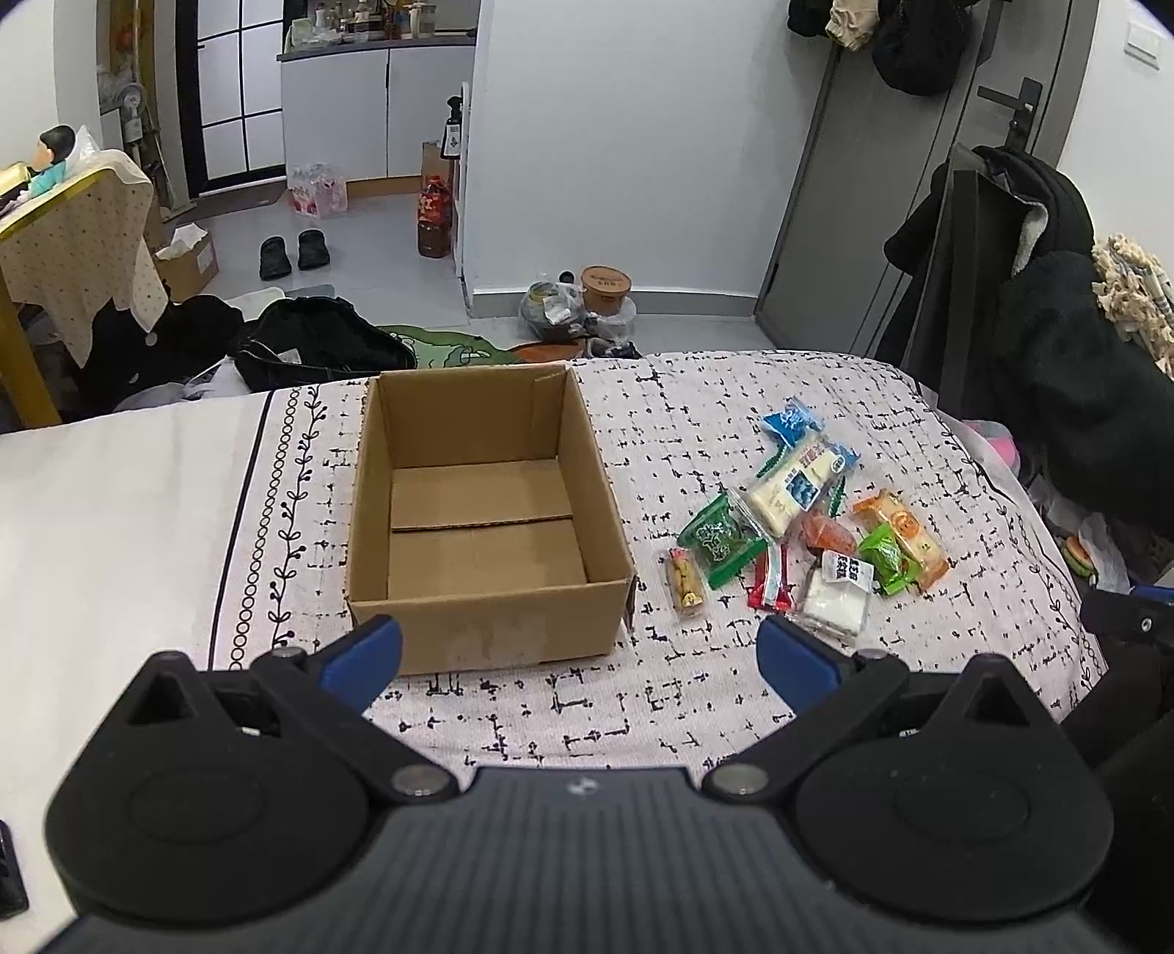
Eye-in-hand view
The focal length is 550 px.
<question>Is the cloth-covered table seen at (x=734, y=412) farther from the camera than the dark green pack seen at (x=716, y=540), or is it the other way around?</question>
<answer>cloth-covered table</answer>
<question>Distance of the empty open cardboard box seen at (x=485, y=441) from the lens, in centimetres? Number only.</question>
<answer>44.8</answer>
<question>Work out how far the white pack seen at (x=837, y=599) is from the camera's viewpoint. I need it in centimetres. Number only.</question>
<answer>38.2</answer>
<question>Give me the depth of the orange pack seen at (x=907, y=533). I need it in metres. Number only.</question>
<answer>0.430</answer>
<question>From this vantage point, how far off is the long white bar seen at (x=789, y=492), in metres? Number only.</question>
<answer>0.420</answer>
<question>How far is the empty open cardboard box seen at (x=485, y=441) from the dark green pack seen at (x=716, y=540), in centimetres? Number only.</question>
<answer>20.3</answer>
